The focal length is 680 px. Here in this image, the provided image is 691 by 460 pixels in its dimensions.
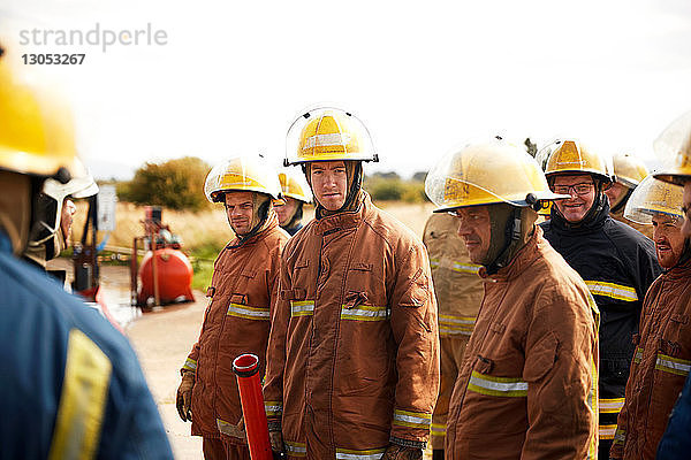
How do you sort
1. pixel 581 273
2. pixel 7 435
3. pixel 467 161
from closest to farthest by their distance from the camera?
1. pixel 7 435
2. pixel 467 161
3. pixel 581 273

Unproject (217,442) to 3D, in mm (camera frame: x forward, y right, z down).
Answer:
(4523, -860, 1422)

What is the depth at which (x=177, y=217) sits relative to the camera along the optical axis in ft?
103

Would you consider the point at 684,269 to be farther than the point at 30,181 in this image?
Yes

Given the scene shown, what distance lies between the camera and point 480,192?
292 cm

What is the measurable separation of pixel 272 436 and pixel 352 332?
0.78 meters

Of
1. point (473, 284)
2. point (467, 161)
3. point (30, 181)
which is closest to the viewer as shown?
point (30, 181)

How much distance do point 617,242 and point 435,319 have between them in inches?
60.2

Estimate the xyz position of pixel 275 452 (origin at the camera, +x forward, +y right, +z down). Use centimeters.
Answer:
(368, -38, 121)

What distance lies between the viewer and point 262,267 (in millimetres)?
4500

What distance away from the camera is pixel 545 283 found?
2643mm

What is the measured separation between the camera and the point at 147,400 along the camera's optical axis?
131 centimetres

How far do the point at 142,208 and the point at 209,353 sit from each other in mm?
27464

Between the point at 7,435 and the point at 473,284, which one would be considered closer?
the point at 7,435

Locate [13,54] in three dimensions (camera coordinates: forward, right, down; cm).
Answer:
(135, -67, -35)

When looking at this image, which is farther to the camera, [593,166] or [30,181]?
[593,166]

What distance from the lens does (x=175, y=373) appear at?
32.4 ft

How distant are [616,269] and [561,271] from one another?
68.4 inches

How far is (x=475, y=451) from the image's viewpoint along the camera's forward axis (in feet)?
8.80

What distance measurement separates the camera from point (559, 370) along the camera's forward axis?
7.97ft

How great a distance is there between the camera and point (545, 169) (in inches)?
185

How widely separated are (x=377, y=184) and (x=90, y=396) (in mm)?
37314

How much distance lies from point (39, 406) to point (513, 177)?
7.30 feet
